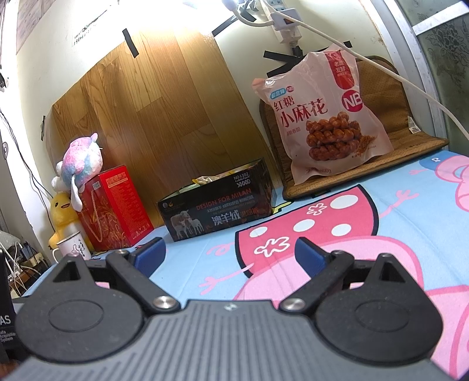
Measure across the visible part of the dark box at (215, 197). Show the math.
Physical size: about 8.0 cm
Edge pixels: (210, 182), (227, 227)
Apparent size = sqrt((227 - 210)^2 + (227 - 182)^2) = 48 px
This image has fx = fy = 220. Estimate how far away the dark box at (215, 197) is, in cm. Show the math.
Distance from the camera = focal length * physical size / apparent size = 220 * 8.0 / 48 = 36.7 cm
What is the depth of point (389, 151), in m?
0.33
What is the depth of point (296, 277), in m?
0.17
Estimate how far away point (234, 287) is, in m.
0.20
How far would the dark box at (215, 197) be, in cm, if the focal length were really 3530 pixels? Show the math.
Distance from the camera = focal length * physical size / apparent size = 3530 * 8.0 / 48 = 588.3 cm
